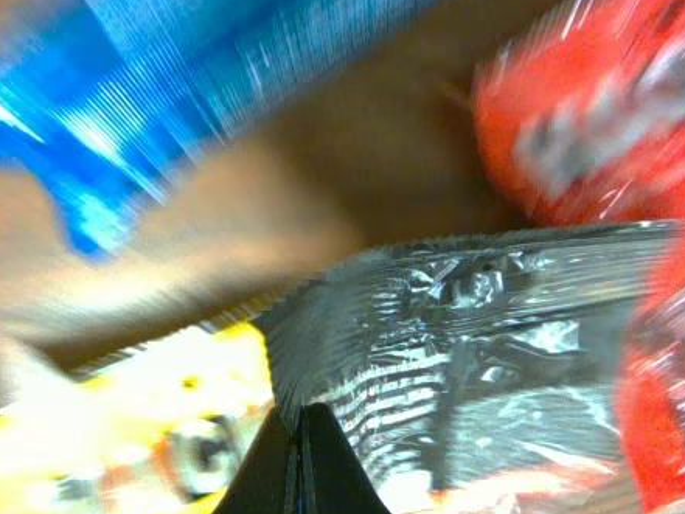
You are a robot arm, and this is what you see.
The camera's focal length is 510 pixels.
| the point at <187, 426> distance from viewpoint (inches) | 5.2 |
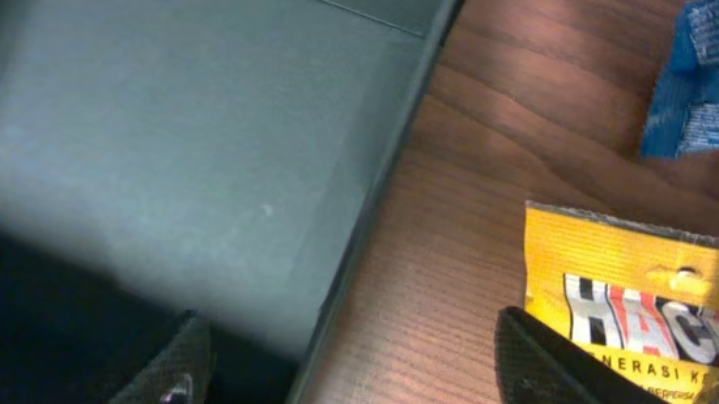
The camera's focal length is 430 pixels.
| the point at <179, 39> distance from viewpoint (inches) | 7.0 |
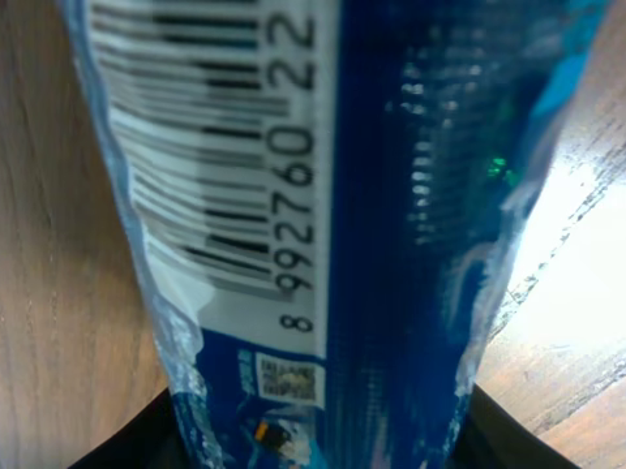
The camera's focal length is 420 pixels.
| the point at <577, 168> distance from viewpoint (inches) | 2.6 |
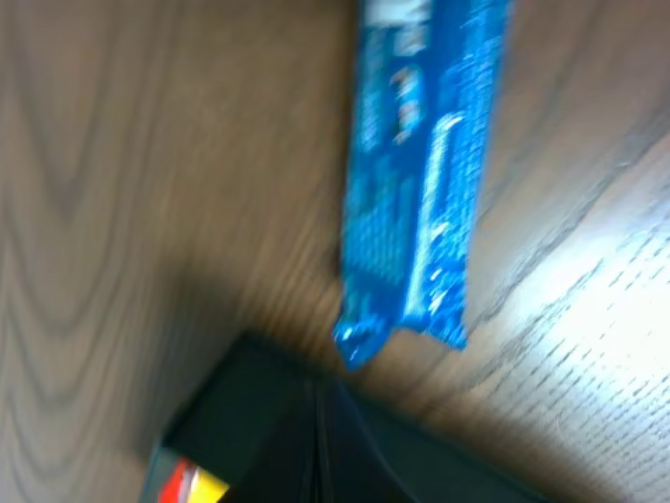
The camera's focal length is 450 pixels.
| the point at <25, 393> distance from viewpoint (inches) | 13.8 |
